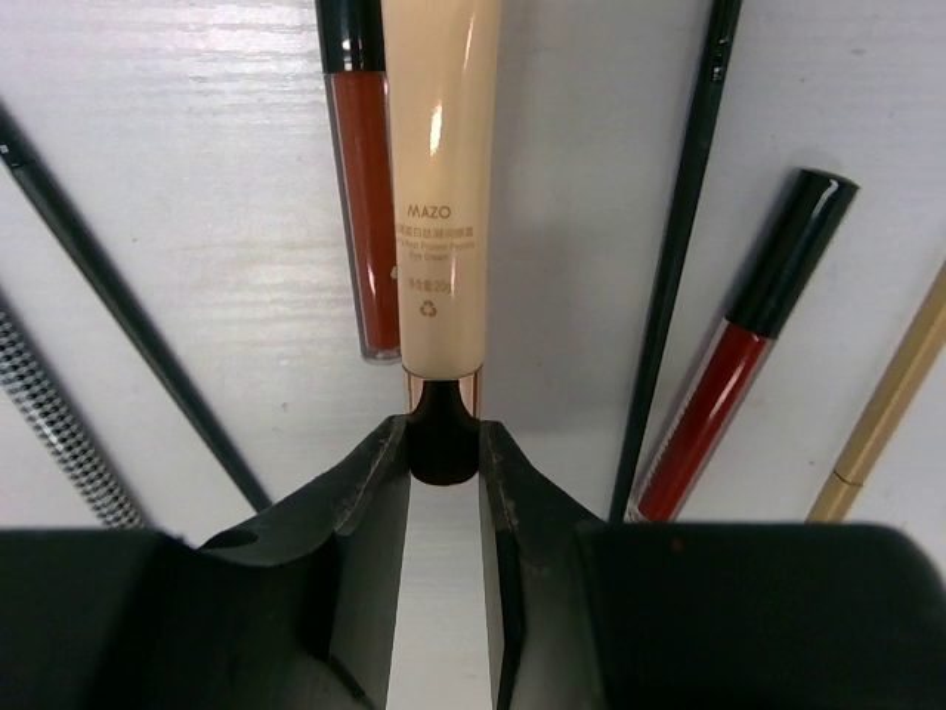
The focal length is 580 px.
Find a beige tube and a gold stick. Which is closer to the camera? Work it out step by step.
Beige tube: at (444, 193), depth: about 10.7 cm
Gold stick: at (895, 392), depth: about 15.6 cm
Comparison: 10.7 < 15.6
Closer to the camera: beige tube
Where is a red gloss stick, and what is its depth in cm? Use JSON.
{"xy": [362, 207], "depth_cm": 12.8}
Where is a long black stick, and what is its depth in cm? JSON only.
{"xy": [118, 303], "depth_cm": 14.4}
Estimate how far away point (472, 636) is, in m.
0.202
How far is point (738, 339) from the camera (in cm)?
14.2
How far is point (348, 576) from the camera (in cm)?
8.0
